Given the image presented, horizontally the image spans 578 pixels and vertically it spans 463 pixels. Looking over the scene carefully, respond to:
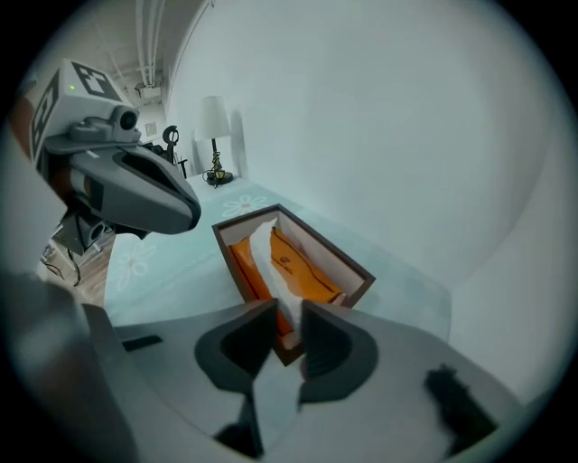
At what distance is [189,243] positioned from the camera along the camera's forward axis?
30.0 cm

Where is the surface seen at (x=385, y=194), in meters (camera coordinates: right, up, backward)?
(0.212, 0.079, -0.262)

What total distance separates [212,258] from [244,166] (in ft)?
1.60

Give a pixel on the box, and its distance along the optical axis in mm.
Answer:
(355, 274), 160 mm

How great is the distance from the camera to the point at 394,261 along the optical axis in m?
0.28

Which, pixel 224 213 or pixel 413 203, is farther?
pixel 224 213

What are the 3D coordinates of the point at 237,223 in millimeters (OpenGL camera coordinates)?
(-87, 11, -221)

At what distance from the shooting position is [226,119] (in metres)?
0.45

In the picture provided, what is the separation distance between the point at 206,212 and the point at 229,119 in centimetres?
48.9

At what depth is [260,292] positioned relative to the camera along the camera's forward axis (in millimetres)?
136

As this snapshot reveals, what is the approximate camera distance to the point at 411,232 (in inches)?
9.76

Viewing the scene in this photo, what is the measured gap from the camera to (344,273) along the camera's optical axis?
17.1cm

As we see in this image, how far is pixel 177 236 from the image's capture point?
317 mm

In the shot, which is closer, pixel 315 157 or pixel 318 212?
pixel 315 157

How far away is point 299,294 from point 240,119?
2.204 feet

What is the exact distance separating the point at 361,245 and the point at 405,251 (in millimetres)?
111

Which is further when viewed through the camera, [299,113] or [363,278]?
[299,113]

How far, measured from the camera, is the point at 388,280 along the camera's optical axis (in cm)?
24.6
